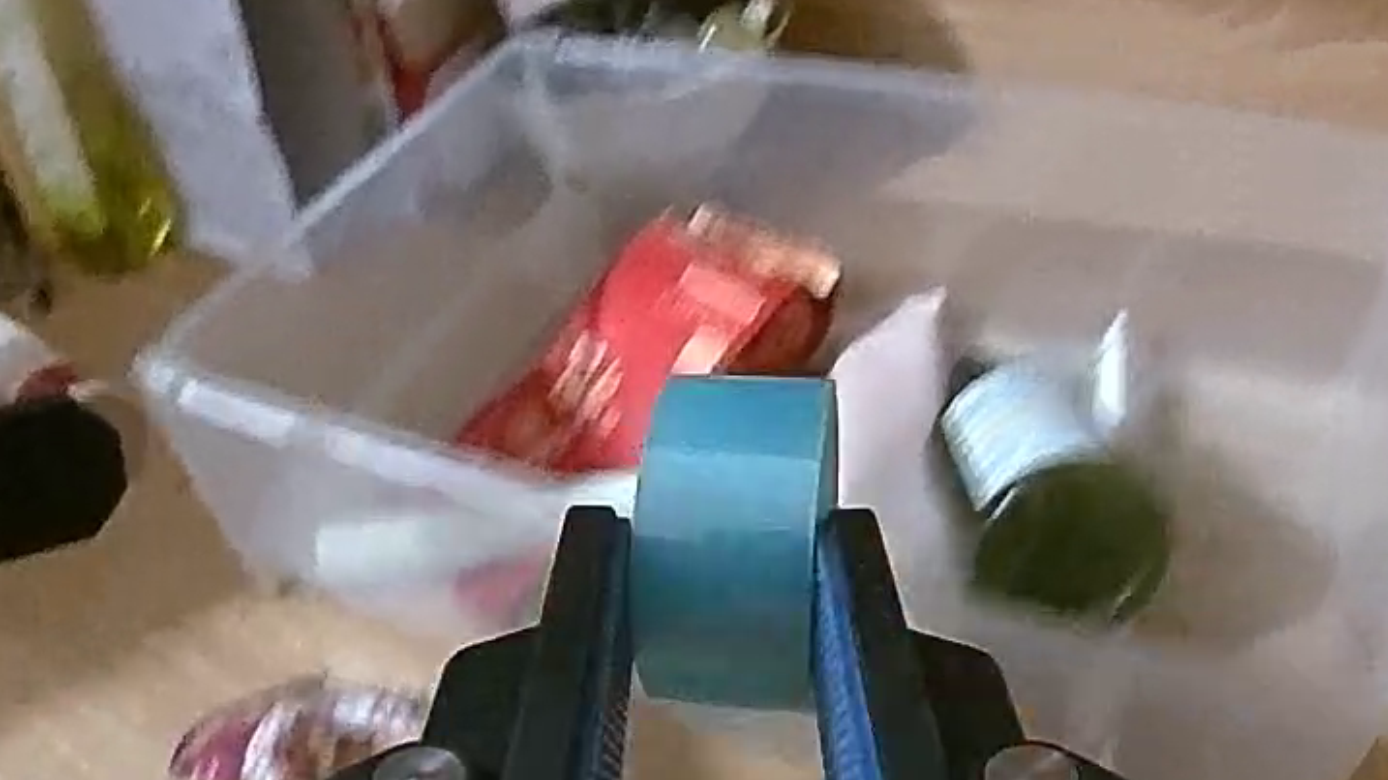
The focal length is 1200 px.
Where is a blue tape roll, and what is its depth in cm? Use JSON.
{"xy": [734, 560], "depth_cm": 11.7}
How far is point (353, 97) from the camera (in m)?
0.41
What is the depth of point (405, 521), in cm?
23.3
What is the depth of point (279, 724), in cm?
23.8
